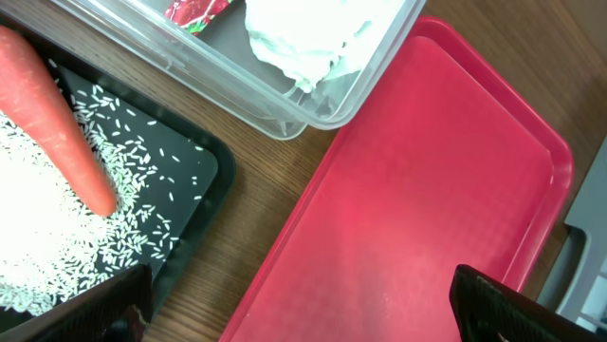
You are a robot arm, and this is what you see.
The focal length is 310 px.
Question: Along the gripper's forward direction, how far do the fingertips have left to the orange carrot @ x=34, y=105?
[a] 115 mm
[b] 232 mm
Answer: [a] 115 mm

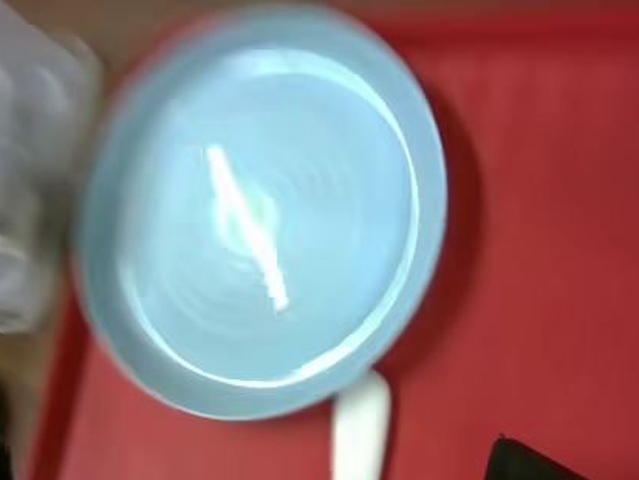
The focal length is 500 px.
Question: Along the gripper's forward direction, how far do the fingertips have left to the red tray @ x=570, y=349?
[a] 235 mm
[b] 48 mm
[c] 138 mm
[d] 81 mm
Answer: [d] 81 mm

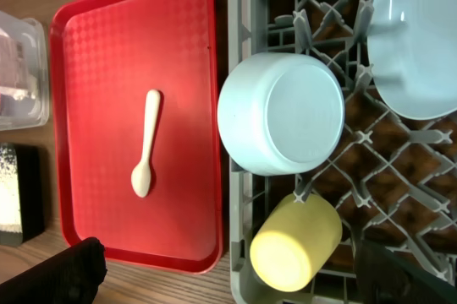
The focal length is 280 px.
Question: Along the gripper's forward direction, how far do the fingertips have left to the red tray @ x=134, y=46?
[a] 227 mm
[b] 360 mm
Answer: [b] 360 mm

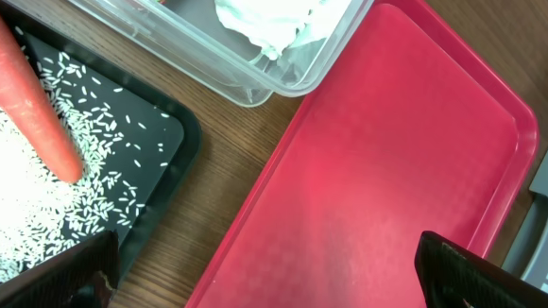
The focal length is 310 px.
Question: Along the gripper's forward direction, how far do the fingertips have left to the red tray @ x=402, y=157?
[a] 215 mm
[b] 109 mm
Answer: [a] 215 mm

